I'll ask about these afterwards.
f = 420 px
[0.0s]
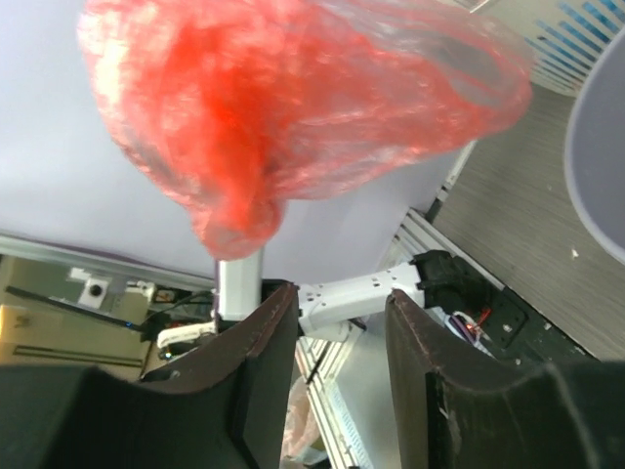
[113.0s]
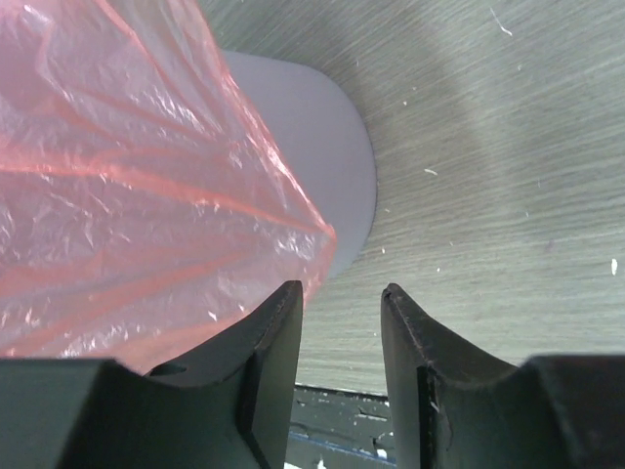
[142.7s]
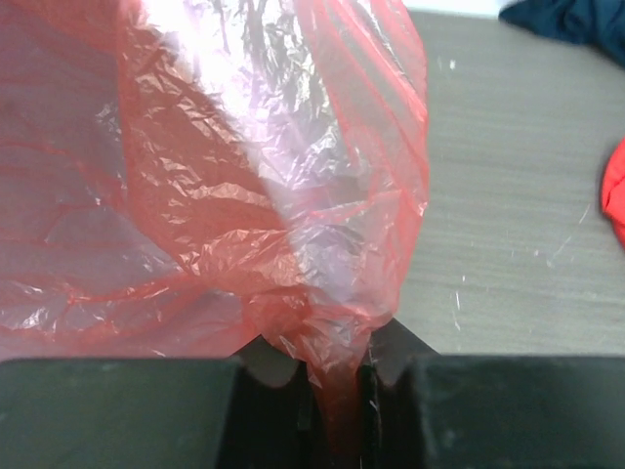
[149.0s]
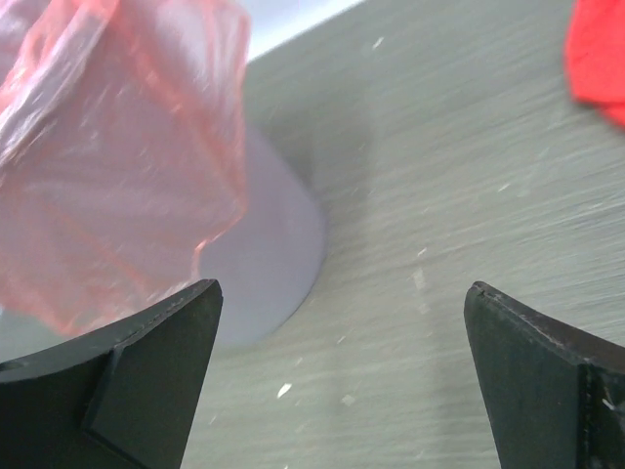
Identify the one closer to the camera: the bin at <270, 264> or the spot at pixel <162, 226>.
The spot at pixel <162, 226> sits closer.
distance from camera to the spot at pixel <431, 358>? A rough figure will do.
The spot at pixel <431, 358> sits about 307 millimeters away.
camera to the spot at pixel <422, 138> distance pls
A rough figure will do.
403 millimeters, roughly.
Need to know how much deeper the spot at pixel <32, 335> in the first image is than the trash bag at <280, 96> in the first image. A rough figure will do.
It's 5074 millimeters farther away.
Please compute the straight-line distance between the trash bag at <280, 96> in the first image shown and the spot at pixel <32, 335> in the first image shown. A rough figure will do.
About 6201 millimeters apart.
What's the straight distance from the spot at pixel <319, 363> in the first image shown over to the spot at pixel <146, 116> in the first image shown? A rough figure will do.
Estimated: 1024 millimeters.
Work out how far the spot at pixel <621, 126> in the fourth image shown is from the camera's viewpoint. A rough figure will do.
The depth is 302 millimeters.
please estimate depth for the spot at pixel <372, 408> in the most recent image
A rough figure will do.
316 millimeters, roughly.
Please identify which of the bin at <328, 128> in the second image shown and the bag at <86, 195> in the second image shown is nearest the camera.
the bag
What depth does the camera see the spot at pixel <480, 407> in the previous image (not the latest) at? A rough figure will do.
It's 31 millimeters away.
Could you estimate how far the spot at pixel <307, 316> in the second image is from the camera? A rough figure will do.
I'd say 421 millimeters.
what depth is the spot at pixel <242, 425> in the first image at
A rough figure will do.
Estimated at 73 millimeters.
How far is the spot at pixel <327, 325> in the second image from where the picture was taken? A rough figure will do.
I'd say 403 millimeters.
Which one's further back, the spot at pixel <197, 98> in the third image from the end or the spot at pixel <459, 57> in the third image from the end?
The spot at pixel <459, 57> in the third image from the end.
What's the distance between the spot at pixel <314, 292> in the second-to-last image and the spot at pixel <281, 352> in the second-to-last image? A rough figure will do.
15 millimeters
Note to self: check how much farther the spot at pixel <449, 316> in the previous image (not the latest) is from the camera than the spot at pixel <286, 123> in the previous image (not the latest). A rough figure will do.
The gap is 306 millimeters.
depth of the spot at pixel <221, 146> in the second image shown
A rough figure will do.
170 millimeters.
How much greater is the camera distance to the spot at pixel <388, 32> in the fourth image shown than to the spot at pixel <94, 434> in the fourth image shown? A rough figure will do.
About 418 millimeters.
